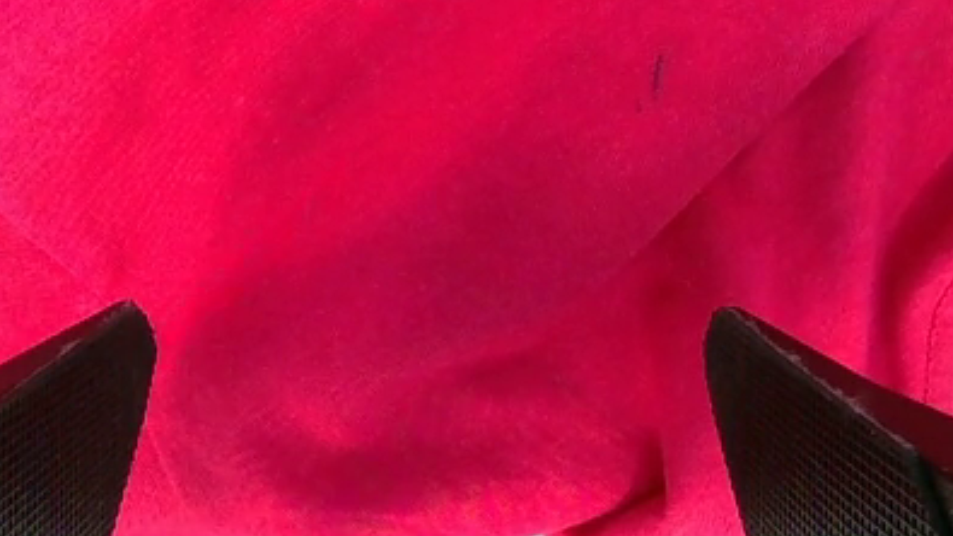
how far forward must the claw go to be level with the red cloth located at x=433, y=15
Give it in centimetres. 4.3 cm.
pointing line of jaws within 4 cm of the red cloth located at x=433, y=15 Yes.
